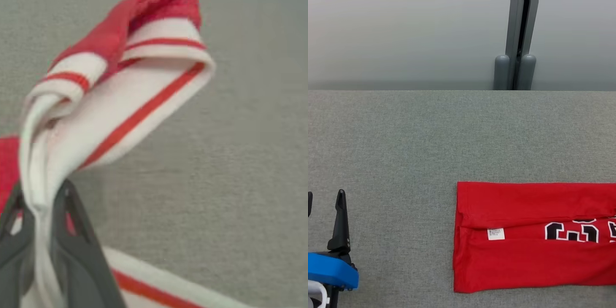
Quick one: depth of the surface at column 246, row 152?
A. 14.3 cm
B. 7.9 cm
C. 25.7 cm
D. 46.2 cm
Answer: C.
Camera-to-surface at column 208, row 252 range?
A. 10.5 cm
B. 20.8 cm
Answer: B.
What depth does the camera see the surface at column 100, row 208 at?
A. 10.1 cm
B. 5.1 cm
C. 20.0 cm
Answer: C.
Can you estimate how far the surface at column 263, row 57 is from the surface at column 126, row 235?
A. 19.9 cm
B. 90.4 cm
C. 42.4 cm
Answer: A.
Not the pixel distance, the real one: how far is the surface at column 82, row 3 from the surface at column 270, row 60?
A. 15.9 cm
B. 9.7 cm
Answer: A.
Could you check if the surface at column 82, row 3 is closer to the camera than 70 cm?
A. Yes
B. No
Answer: A.
How far is the surface at column 270, row 60 from where the picture was taken?
A. 61.7 cm
B. 32.1 cm
Answer: B.
Find the distance between the surface at column 263, row 57 and the camera.
A. 15.3 cm
B. 32.2 cm
Answer: B.
